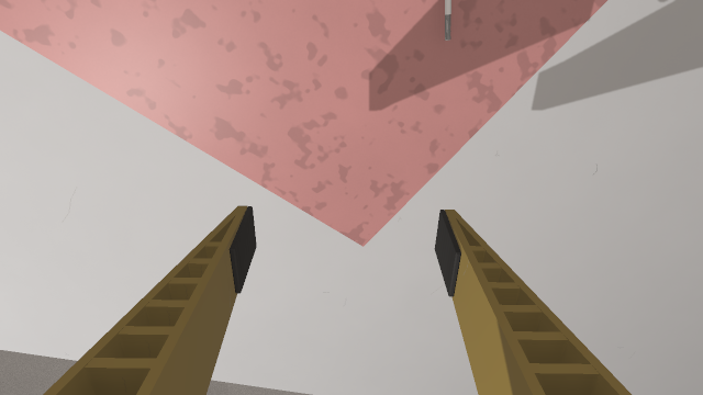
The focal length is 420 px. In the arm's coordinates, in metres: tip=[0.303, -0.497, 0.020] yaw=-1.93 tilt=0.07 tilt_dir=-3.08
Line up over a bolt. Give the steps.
Bolt: pixel (447, 20)
Spot straight below the gripper: (343, 137)
Gap right in the picture ≈ 0.047 m
Gap up in the picture ≈ 0.060 m
Picture right, in the arm's axes = (cos(yaw), sin(yaw)) = (cos(-1.93), sin(-1.93)) = (-0.352, -0.936)
Picture up, in the arm's axes = (-sin(yaw), cos(yaw)) = (0.936, -0.352)
Move = gap right × picture right + gap up × picture up = 0.047 × (-0.352, -0.936) + 0.060 × (0.936, -0.352) = (0.040, -0.065) m
Target = tip + move = (0.303, -0.497) + (0.040, -0.065) = (0.343, -0.562) m
Distance to move = √(0.040² + (-0.065)²) = 0.076 m
Already lined up (within 0.02 m)? 0.076 ≥ 0.02, so no
